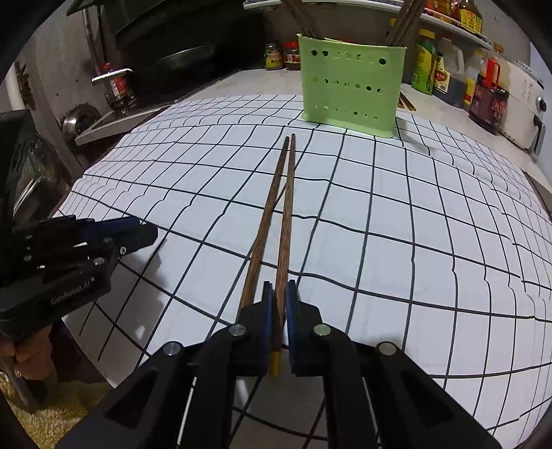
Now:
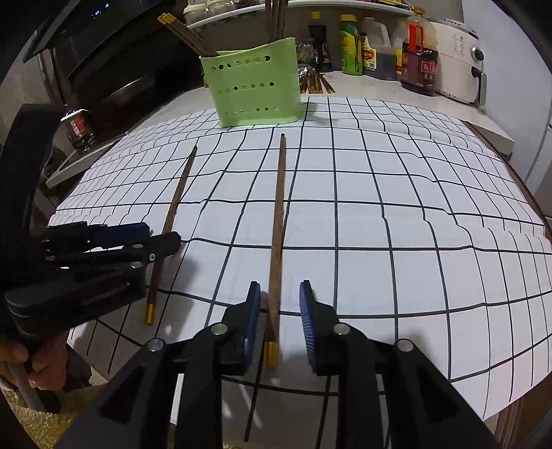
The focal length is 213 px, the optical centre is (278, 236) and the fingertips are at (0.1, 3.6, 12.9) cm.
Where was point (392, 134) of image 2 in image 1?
[480, 181]
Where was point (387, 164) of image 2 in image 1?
[482, 217]
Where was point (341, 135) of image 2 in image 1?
[442, 171]
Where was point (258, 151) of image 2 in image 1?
[362, 166]
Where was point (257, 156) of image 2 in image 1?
[362, 172]
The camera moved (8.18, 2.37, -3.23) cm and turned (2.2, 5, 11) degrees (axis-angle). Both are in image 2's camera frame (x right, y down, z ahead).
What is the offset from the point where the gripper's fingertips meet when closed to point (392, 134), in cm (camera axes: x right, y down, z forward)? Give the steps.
In image 1: (480, 181)
Lens distortion: too large to triangulate
Estimated depth: about 24.0 cm
Right of the camera: about 15.8 cm
Down from the camera: about -14.0 cm
From the fingertips = (right, down, depth) - fingertips = (15.8, -14.0, 24.0) - (0.1, 3.6, 12.9) = (15.7, -17.6, 11.1) cm
Between the fingers? no
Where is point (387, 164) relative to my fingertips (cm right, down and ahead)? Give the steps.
In image 1: (482, 217)
Lens distortion: too large to triangulate
Estimated depth: about 20.1 cm
Right of the camera: about 11.9 cm
Down from the camera: about -7.8 cm
From the fingertips = (right, down, depth) - fingertips = (11.9, -7.8, 20.1) - (0.1, 3.6, 12.9) = (11.8, -11.4, 7.2) cm
Between the fingers? no
